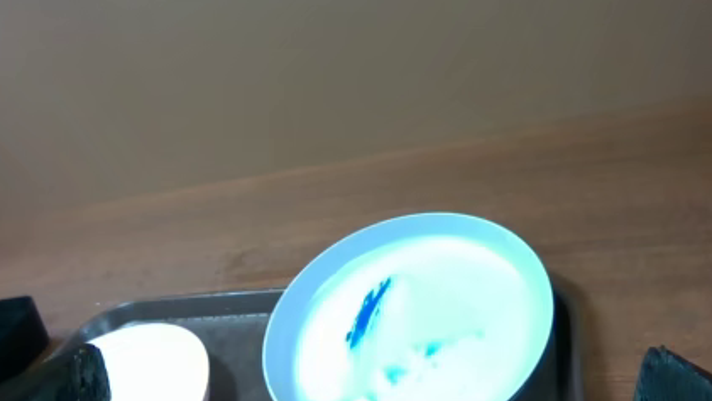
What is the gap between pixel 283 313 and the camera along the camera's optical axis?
38.8cm

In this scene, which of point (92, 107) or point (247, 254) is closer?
point (247, 254)

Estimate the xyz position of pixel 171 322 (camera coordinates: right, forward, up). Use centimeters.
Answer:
(-15.6, 47.5, -10.3)

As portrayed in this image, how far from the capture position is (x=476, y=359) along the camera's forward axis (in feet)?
1.07

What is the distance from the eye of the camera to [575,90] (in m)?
0.56

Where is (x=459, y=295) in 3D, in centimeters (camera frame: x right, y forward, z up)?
(6.9, 36.9, -6.3)

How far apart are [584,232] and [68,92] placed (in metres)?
0.64

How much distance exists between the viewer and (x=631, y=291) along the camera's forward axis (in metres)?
0.34

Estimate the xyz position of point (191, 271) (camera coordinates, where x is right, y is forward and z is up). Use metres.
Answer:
(-0.160, 0.545, -0.069)

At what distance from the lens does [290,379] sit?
1.162 feet

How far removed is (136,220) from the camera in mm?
706

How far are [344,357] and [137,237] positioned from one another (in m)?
0.39

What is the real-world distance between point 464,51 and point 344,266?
0.924 feet

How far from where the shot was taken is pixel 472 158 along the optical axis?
0.57 metres

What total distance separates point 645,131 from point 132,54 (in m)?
0.58

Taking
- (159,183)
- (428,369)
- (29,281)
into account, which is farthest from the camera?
(159,183)

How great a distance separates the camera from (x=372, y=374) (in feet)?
1.13

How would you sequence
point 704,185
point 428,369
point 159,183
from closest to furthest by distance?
point 428,369 < point 704,185 < point 159,183

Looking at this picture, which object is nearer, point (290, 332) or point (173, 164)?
point (290, 332)

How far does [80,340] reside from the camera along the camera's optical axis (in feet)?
1.58

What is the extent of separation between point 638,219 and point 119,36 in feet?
1.94

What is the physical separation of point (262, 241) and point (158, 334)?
0.15 metres

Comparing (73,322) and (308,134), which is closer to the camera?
(73,322)
